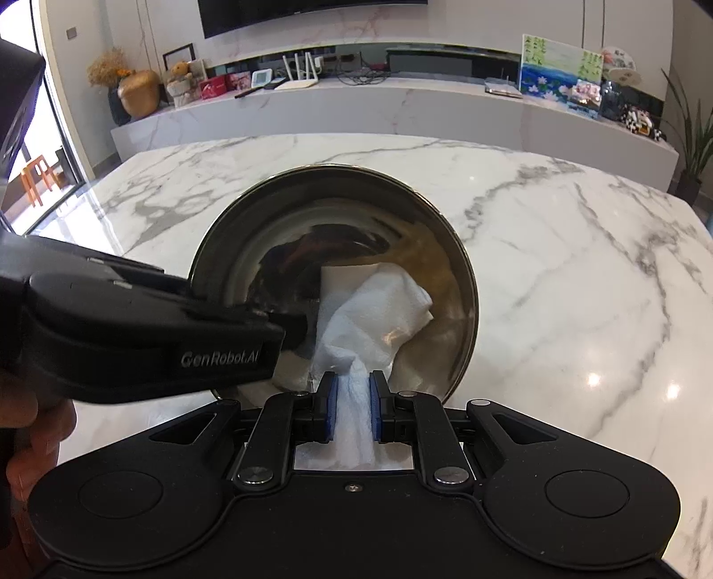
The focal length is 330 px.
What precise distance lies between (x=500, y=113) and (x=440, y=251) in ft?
4.318

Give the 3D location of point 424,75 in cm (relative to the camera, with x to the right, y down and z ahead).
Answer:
(33.1, -107.3, 131.1)

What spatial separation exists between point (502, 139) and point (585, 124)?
1.234 feet

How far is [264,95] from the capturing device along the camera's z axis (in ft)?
4.383

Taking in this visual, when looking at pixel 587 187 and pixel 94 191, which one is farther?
pixel 94 191

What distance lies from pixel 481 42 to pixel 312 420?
1.640m

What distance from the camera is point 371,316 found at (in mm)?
141

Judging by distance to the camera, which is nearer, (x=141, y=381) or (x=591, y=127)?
(x=141, y=381)

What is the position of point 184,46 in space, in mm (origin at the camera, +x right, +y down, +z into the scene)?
(-1056, -1574, 1418)

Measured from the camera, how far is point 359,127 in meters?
1.338

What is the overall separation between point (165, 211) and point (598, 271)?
1.622 ft

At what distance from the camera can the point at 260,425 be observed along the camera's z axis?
2.95 inches

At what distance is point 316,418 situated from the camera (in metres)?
0.093

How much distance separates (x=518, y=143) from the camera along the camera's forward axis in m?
1.141

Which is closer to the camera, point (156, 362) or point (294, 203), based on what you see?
point (156, 362)

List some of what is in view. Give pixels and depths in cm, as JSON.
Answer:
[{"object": "white paper towel", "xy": [374, 307], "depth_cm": 14.1}, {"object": "long marble counter", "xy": [401, 103], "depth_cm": 120.1}]

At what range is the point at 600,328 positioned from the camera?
0.659 feet

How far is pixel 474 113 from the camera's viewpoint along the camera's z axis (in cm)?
112.8
